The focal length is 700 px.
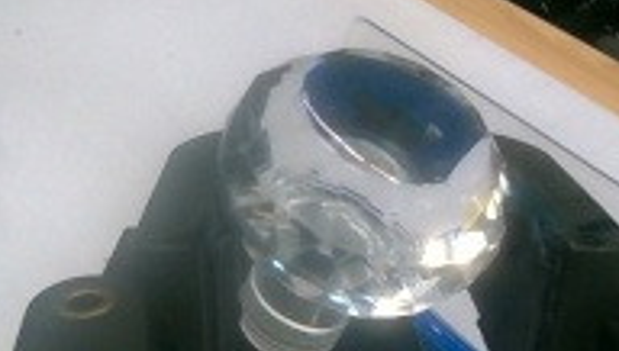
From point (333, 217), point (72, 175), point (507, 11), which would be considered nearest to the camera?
point (333, 217)

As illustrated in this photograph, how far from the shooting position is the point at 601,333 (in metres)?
0.078

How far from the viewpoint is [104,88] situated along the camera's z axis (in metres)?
0.391

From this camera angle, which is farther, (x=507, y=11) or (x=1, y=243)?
(x=507, y=11)

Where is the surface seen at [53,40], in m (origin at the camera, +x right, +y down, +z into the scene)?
(-0.156, -0.082, 0.422)

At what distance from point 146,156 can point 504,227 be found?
0.937 ft

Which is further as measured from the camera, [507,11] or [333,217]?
[507,11]

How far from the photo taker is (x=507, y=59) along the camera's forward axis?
47.1 centimetres

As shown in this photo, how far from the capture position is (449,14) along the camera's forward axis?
0.544 metres

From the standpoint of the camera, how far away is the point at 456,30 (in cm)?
49.1

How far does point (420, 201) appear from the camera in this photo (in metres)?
0.081

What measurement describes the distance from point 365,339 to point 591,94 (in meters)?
0.415

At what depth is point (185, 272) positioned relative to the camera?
0.248ft

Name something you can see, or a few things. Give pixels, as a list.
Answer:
- clear crystal-knobbed stamp [362, 185]

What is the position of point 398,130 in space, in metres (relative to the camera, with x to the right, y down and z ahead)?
(0.011, -0.006, 0.087)

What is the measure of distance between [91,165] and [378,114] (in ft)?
0.914

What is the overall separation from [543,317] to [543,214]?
1.2cm

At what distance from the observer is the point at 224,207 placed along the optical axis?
3.40 inches
